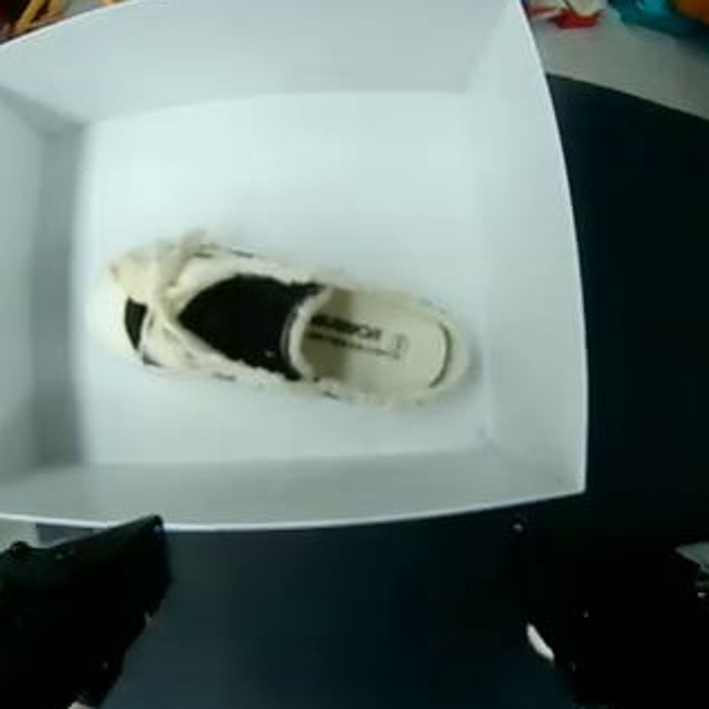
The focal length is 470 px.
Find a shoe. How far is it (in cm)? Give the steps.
Pixel: (195, 305)
Edges: (262, 388), (297, 268)
Size in the image = √((297 - 262)² + (388 - 268)²) = 125 px
Real size ≈ 7.6 cm
Depth = focal length × real size / size in the image = 470 × 7.6 / 125 = 28.6 cm
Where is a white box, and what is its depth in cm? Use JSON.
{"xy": [354, 124], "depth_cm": 34.1}
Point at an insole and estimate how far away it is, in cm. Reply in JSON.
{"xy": [370, 343], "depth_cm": 31.8}
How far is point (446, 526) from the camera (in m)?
0.347
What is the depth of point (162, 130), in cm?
34.0
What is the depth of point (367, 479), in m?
0.278
